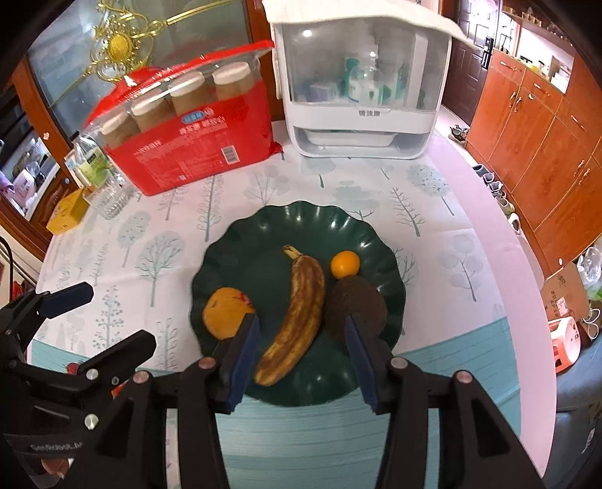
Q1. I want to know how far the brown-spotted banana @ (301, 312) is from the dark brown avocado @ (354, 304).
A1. The brown-spotted banana @ (301, 312) and the dark brown avocado @ (354, 304) sit about 5.0 centimeters from each other.

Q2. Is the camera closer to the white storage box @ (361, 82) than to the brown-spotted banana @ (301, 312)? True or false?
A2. false

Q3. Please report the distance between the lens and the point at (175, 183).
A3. From the viewpoint of this photo, the point at (175, 183) is 36.8 centimeters away.

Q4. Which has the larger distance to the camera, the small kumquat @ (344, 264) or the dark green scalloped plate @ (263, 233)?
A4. Comparing how far the small kumquat @ (344, 264) and the dark green scalloped plate @ (263, 233) are from the camera, the farther is the dark green scalloped plate.

